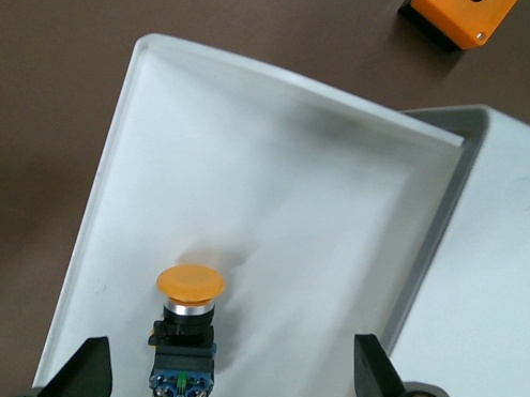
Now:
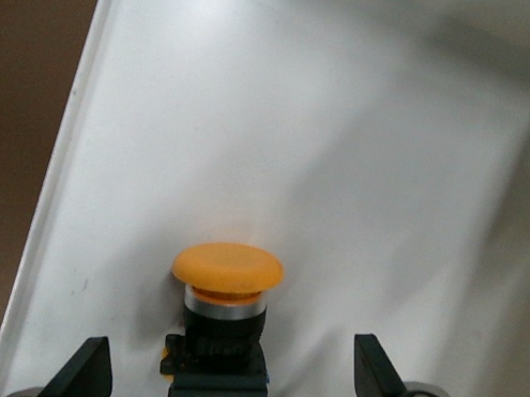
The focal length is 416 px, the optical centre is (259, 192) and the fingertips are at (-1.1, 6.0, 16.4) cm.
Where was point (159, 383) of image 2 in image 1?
[149, 350]
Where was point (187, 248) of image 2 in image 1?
[167, 269]
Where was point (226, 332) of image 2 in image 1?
[187, 322]
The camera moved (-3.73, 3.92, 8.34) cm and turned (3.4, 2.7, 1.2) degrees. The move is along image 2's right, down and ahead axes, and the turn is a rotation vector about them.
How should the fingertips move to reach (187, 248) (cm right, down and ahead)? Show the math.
In image 1: (167, 269)
Lens distortion: small
Corrected for the turn = (167, 269) rotated by (-3.4, -2.7, -1.2) degrees = (147, 298)
Disparity in y = 298 - 248 = 50 px
Pixels from centre = 298 - 192 = 106 px
Depth = (focal length * move down - pixels from centre * move ahead) / disparity = (416 * 3.92 - 106 * 8.34) / 50 = (1630.72 - 884.04) / 50 = 746.68 / 50 = 14.9 cm
Right of the camera = (x - centre x) * depth / focal length = (187 - 259) * 14.9 / 416 = -2.6 cm
Down from the camera = (y - centre y) * depth / focal length = (248 - 192) * 14.9 / 416 = 2.0 cm
From the fingertips = (right, down, depth) - fingertips = (-2.6, 2.0, 14.9) - (-1.1, 6.0, 16.4) = (-1.5, -4.0, -1.5) cm
Between the fingers? no
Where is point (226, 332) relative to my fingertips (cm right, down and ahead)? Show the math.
In image 1: (187, 322)
Lens distortion: small
Corrected for the turn = (187, 322) rotated by (-3.4, -2.7, -1.2) degrees = (168, 353)
Disparity in x = 168 - 226 = -58 px
Pixels from centre = 168 - 259 = -91 px
Depth = (focal length * move right - pixels from centre * move ahead) / disparity = (416 * (-3.73) - (-91) * 8.34) / (-58) = (-1551.68 - (-758.94)) / (-58) = -792.74 / (-58) = 13.7 cm
Right of the camera = (x - centre x) * depth / focal length = (226 - 259) * 13.7 / 416 = -1.1 cm
Down from the camera = (y - centre y) * depth / focal length = (332 - 192) * 13.7 / 416 = 4.6 cm
From the fingertips = (right, down, depth) - fingertips = (-1.1, 4.6, 13.7) - (-1.1, 6.0, 16.4) = (0.0, -1.4, -2.7) cm
Between the fingers? maybe
